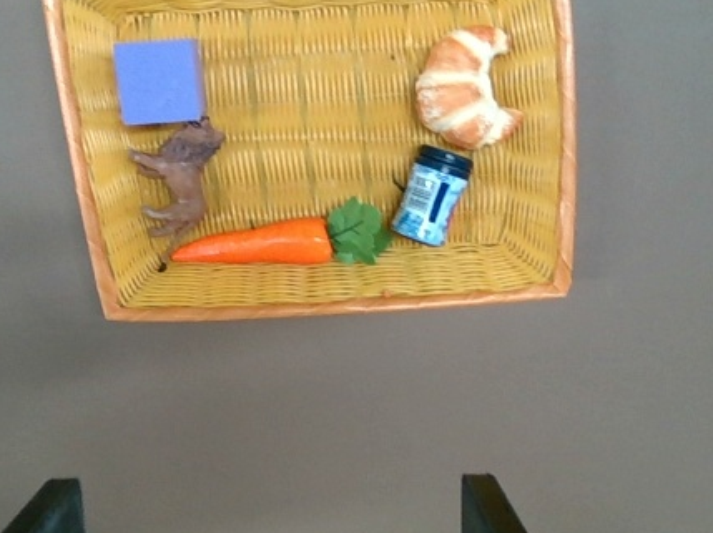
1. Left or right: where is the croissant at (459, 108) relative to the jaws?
right
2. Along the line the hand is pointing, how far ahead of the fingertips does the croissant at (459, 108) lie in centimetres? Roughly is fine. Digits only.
36
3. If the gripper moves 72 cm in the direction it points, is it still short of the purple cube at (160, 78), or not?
no
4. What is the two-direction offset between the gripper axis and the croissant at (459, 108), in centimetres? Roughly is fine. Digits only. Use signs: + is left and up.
[-13, +13]
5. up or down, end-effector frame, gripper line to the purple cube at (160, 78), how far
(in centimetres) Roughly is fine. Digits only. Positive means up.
+15
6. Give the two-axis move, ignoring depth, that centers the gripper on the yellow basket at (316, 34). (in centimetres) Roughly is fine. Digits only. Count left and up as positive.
[-1, +20]
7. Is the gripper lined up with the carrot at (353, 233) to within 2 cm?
no
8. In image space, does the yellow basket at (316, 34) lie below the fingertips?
no
